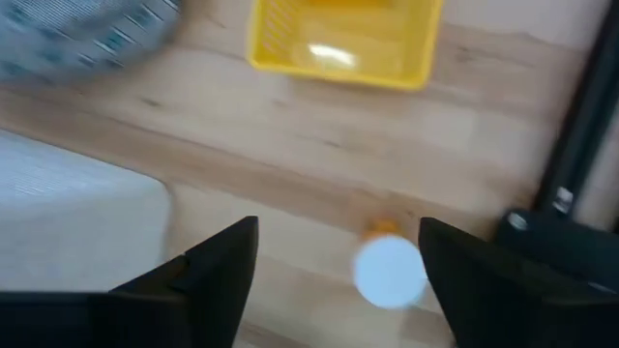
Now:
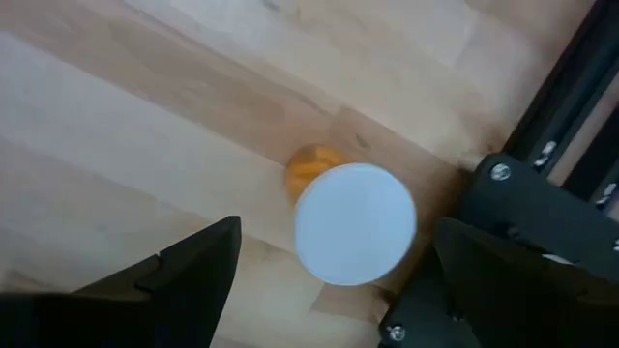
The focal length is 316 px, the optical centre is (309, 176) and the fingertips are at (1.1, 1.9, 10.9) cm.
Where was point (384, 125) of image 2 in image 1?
[423, 198]
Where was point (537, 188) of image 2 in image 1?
[554, 229]
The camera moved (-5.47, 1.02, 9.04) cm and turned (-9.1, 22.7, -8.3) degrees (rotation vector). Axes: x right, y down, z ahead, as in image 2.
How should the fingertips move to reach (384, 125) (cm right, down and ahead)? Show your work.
Same point in image 1: (423, 198)
Lens distortion: small
Without the rotation = (423, 198) rotated by (9.1, -22.7, 8.3) degrees = (293, 154)
Parallax in x = 293 − 384 = -91 px
Pixels from centre = 293 − 309 = -16 px
Depth = (focal length × move right − pixels from centre × move ahead) ÷ parallax = (316 × (-5.47) − (-16) × 9.04) ÷ (-91) = (-1728.52 − (-144.64)) ÷ (-91) = -1583.88 ÷ (-91) = 17.4 cm
Right of the camera = (x − centre x) × depth ÷ focal length = (384 − 309) × 17.4 ÷ 316 = 4.1 cm
Down from the camera = (y − centre y) × depth ÷ focal length = (125 − 176) × 17.4 ÷ 316 = -2.8 cm
From the fingertips = (right, down, depth) − fingertips = (4.1, -2.8, 17.4) − (1.1, 1.9, 10.9) = (3.0, -4.7, 6.5) cm
If I closed now, would that point be between the fingertips? no
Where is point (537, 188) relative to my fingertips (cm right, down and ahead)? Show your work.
Same point in image 1: (554, 229)
Lens distortion: small
Without the rotation = (554, 229) rotated by (9.1, -22.7, 8.3) degrees = (387, 193)
Parallax in x = 387 − 537 = -150 px
Pixels from centre = 387 − 309 = 78 px
Depth = (focal length × move right − pixels from centre × move ahead) ÷ parallax = (316 × (-5.47) − 78 × 9.04) ÷ (-150) = (-1728.52 − 705.12) ÷ (-150) = -2433.64 ÷ (-150) = 16.2 cm
Right of the camera ≈ 11.8 cm
Down from the camera ≈ 0.7 cm
From the fingertips = (right, down, depth) − fingertips = (11.8, 0.7, 16.2) − (1.1, 1.9, 10.9) = (10.7, -1.2, 5.3) cm
If I closed now, would that point be between the fingertips? no
